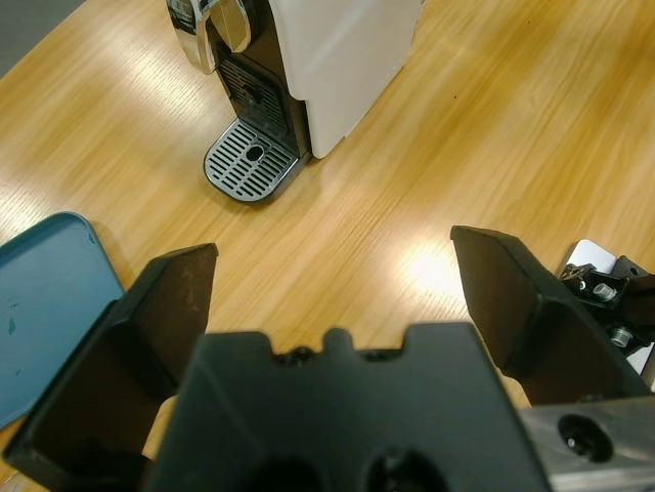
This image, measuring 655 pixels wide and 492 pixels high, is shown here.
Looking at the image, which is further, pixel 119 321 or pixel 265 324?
pixel 265 324

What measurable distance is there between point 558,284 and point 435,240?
252 millimetres

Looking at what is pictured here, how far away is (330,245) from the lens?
32.1cm

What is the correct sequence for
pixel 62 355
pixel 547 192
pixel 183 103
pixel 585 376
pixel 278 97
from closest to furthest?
pixel 585 376 → pixel 278 97 → pixel 62 355 → pixel 547 192 → pixel 183 103

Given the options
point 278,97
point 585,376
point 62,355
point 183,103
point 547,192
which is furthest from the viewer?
point 183,103

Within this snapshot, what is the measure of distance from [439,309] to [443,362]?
0.272m

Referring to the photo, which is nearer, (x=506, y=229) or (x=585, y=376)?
(x=585, y=376)

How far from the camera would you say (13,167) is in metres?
0.344

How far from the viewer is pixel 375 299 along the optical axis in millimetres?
308

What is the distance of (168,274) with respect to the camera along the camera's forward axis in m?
0.088

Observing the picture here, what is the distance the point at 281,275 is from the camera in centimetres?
31.4

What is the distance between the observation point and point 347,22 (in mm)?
217

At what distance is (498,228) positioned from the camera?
1.062 feet

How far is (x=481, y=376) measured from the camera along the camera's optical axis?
4.7 cm

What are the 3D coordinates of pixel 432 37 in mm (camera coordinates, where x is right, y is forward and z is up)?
(123, 378, 286)

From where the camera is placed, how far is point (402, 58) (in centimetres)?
35.0

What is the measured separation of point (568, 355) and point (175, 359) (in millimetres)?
102

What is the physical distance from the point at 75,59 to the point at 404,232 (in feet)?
1.544

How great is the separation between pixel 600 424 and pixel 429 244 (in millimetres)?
285

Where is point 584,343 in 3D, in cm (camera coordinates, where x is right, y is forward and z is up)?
(5.5, 6.6, -1.7)

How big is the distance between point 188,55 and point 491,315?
0.232 metres

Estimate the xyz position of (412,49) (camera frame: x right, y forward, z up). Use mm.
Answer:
(98, 375, 267)

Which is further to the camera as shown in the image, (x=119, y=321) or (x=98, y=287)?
(x=98, y=287)
